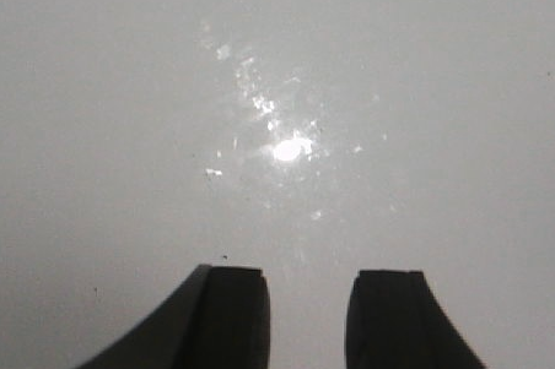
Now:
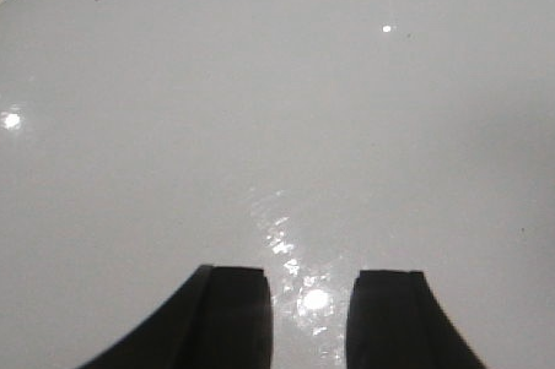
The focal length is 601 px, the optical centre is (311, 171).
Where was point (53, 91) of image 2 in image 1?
out of view
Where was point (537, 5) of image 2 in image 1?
out of view
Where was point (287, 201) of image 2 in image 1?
[298, 17]
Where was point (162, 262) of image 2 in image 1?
[153, 63]
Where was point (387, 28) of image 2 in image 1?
out of view
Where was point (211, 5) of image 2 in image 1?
out of view
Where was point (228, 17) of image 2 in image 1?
out of view
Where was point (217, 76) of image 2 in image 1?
out of view
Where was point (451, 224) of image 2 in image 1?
[473, 65]
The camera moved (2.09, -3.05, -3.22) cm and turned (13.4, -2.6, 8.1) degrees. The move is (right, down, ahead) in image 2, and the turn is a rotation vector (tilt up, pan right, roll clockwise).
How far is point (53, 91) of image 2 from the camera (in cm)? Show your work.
Match in image 1: out of view, so can't triangulate
Depth ~ 61.1 cm
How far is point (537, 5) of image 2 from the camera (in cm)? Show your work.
Match in image 1: out of view, so can't triangulate
Depth ~ 57.3 cm
